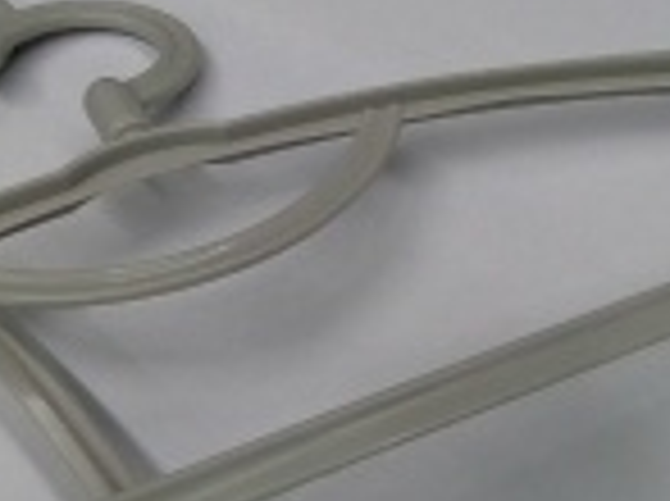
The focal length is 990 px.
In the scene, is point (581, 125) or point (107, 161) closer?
point (107, 161)

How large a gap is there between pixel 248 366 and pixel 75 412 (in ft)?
0.126

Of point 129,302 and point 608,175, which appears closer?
point 129,302

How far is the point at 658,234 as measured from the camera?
0.238 meters

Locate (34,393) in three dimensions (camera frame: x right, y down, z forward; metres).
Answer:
(-0.065, 0.031, 0.210)

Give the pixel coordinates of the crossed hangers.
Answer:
[348, 275]

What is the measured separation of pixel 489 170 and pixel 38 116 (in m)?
0.123

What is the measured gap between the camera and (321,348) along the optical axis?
8.64 inches

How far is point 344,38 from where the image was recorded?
28.9 cm

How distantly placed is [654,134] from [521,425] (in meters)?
0.096

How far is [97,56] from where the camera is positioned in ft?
0.945

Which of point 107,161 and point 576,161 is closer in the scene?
point 107,161

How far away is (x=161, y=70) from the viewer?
276mm

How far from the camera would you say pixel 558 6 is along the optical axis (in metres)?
0.295

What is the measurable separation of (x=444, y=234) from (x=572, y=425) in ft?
0.188

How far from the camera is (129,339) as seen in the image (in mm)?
223

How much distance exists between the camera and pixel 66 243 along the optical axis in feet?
0.793

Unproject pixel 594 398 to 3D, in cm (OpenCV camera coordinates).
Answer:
(5.4, 3.1, 20.9)
